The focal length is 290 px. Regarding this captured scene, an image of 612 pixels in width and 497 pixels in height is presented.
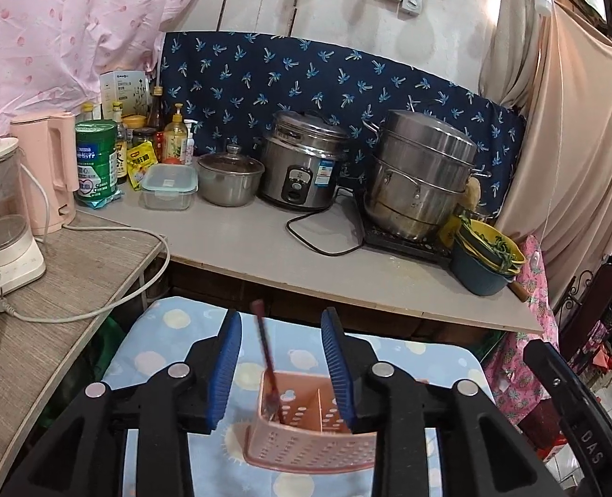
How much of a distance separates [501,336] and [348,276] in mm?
646

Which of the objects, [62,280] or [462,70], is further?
[462,70]

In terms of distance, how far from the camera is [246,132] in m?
0.996

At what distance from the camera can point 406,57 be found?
0.888 metres

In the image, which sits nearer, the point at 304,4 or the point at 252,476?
the point at 252,476

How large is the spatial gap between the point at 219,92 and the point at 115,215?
0.611 m

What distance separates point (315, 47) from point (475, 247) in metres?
0.798

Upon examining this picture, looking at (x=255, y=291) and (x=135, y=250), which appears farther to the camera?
(x=255, y=291)

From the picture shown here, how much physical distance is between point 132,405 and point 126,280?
416mm

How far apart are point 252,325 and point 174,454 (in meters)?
0.454

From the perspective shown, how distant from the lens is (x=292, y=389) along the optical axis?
0.271 m

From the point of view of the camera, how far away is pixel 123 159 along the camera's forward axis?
0.688 metres

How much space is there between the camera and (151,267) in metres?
0.545

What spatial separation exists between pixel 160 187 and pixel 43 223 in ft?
0.995

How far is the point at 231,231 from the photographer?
25.96 inches

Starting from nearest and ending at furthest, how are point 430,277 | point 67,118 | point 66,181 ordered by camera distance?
point 67,118, point 66,181, point 430,277

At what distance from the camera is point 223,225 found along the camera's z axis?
26.48 inches

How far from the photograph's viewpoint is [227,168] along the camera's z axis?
2.286 ft

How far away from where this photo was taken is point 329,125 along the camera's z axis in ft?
2.467

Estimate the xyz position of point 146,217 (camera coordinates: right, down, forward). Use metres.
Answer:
(-0.380, -0.072, 0.608)

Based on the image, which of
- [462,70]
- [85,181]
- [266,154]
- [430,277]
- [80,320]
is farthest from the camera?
[462,70]

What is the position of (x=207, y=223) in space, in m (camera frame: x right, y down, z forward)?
(-0.235, -0.060, 0.659)

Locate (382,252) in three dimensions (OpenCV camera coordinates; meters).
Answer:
(0.207, 0.013, 0.761)
